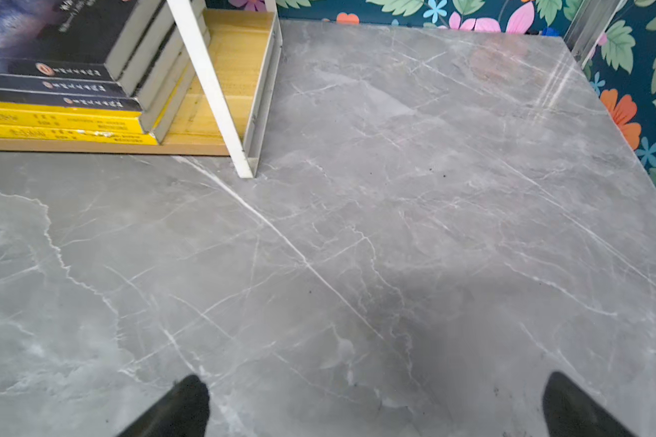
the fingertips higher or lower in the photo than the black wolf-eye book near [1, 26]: lower
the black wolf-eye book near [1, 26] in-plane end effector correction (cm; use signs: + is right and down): -23.3, -8.2
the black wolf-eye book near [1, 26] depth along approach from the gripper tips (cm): 17.9
